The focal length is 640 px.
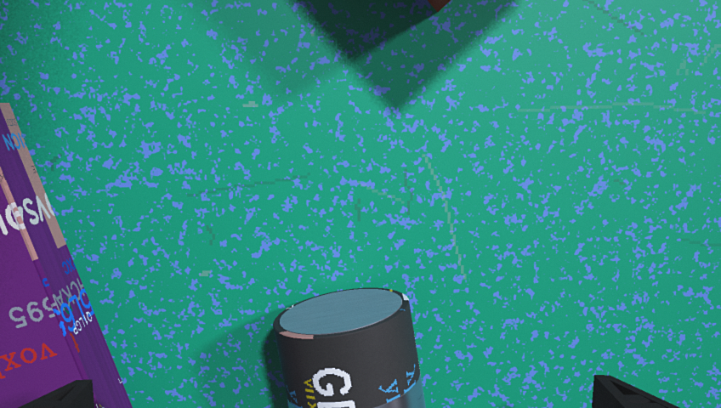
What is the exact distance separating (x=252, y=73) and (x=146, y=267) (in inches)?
2.27

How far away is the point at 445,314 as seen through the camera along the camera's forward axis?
0.173 meters

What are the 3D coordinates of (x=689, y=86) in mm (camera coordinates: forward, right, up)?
(164, 84, 30)

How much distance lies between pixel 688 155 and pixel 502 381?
7.7cm

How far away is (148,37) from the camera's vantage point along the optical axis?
159 millimetres

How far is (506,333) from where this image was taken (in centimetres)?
17.4

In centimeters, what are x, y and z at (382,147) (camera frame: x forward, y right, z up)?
(16.5, 0.6, 1.4)

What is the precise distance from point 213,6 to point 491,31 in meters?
0.069

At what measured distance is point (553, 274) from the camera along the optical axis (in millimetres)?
171

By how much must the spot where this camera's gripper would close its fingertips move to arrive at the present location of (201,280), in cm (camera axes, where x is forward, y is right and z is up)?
(3.5, -3.9, 2.0)

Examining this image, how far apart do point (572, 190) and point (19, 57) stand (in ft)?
0.471

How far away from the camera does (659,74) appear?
163 mm

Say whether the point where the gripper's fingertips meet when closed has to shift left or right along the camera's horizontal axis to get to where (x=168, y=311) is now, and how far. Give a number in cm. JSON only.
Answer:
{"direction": "left", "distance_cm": 4.8}

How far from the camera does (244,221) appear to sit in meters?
0.167

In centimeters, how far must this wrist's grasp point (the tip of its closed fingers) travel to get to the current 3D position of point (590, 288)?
7.7

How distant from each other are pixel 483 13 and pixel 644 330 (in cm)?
9.5

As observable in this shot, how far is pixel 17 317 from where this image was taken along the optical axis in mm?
153

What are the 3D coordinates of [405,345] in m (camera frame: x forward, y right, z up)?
(0.147, 0.010, -0.032)

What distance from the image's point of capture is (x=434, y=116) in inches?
6.45

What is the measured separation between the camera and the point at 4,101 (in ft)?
0.528

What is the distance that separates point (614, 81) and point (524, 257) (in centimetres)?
5.0
